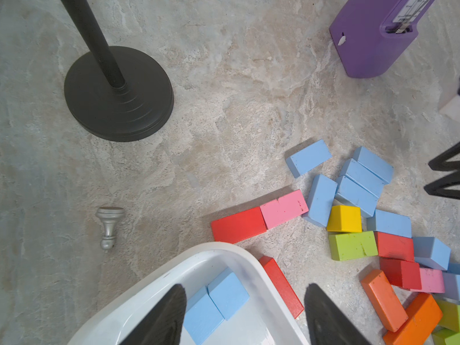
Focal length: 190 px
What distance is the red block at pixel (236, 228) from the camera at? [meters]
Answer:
0.213
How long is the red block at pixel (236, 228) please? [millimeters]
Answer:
58
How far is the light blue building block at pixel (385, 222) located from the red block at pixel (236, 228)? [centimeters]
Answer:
20.8
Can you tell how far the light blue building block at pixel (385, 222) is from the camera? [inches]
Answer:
10.3
